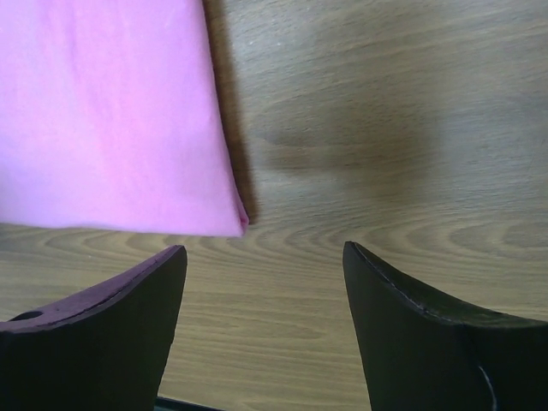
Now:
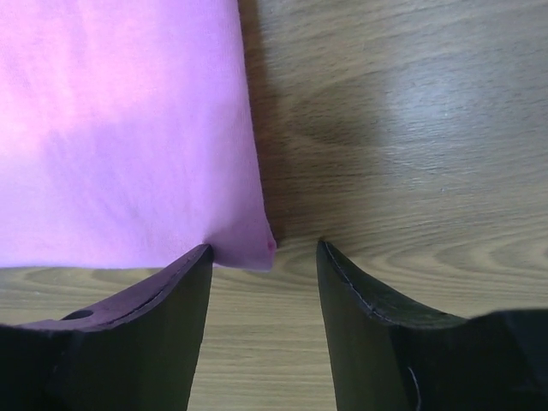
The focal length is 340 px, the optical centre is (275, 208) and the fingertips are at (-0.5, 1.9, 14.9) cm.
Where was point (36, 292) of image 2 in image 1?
[89, 255]
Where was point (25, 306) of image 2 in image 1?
[80, 267]
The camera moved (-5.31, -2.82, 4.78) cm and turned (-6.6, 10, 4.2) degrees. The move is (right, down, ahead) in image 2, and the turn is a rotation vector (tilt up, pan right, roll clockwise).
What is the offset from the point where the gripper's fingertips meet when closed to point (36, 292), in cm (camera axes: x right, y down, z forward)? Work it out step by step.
In image 1: (89, 255)
Lens distortion: small
Without the rotation = (89, 255) rotated by (6.6, -10, -4.2) degrees = (9, 236)
Disparity in y = 236 - 292 = -56 px
Pixels from centre = 236 - 208 = 28 px
Depth = (focal length * move down - pixels from centre * move ahead) / disparity = (340 * (-2.82) - 28 * 4.78) / (-56) = (-958.8 - 133.84) / (-56) = -1092.64 / (-56) = 19.5 cm
Right of the camera ~ -13.9 cm
Down from the camera ~ 4.9 cm
From the fingertips = (right, down, depth) - fingertips = (-13.9, 4.9, 19.5) - (-0.5, 1.9, 14.9) = (-13.4, 3.0, 4.6) cm
Between the fingers? no
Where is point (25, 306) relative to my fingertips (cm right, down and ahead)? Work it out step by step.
In image 1: (80, 267)
Lens distortion: small
Without the rotation = (80, 267) rotated by (6.6, -10, -4.2) degrees = (0, 250)
Disparity in y = 250 - 306 = -56 px
Pixels from centre = 250 - 208 = 42 px
Depth = (focal length * move down - pixels from centre * move ahead) / disparity = (340 * (-2.82) - 42 * 4.78) / (-56) = (-958.8 - 200.76) / (-56) = -1159.56 / (-56) = 20.7 cm
Right of the camera ~ -15.5 cm
Down from the camera ~ 6.1 cm
From the fingertips = (right, down, depth) - fingertips = (-15.5, 6.1, 20.7) - (-0.5, 1.9, 14.9) = (-15.0, 4.2, 5.8) cm
Between the fingers? no
